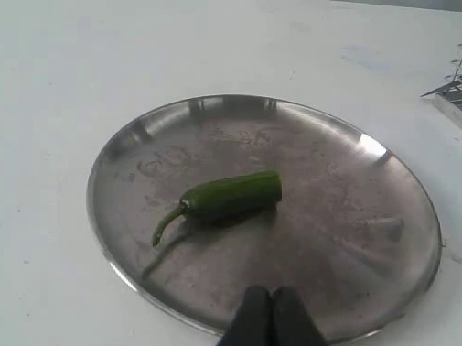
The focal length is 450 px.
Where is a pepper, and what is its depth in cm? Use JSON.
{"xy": [231, 194], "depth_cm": 31.3}
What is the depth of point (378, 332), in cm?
26.5
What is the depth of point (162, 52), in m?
0.497
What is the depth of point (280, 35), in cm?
59.3
